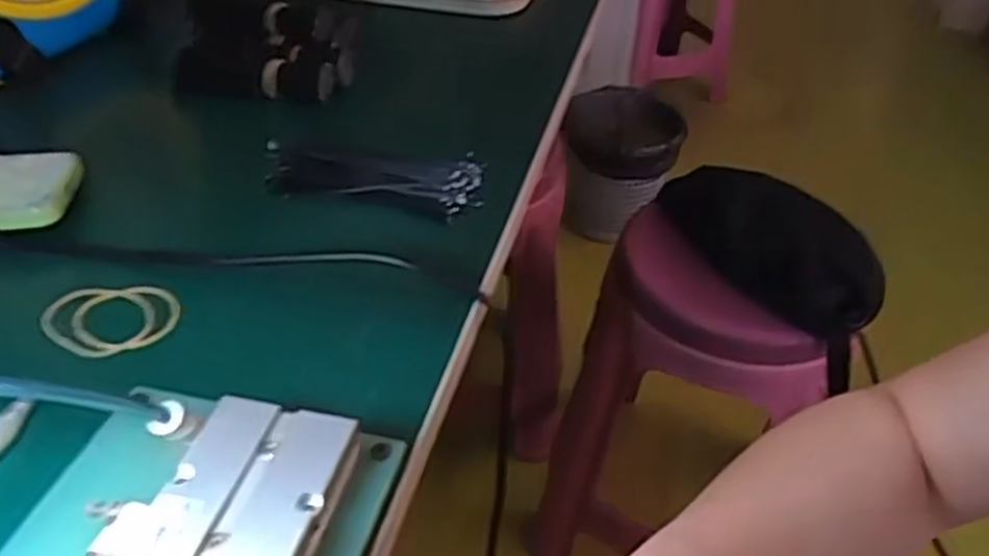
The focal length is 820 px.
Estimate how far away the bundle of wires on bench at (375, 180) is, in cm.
48.5
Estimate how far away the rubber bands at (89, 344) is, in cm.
39.1
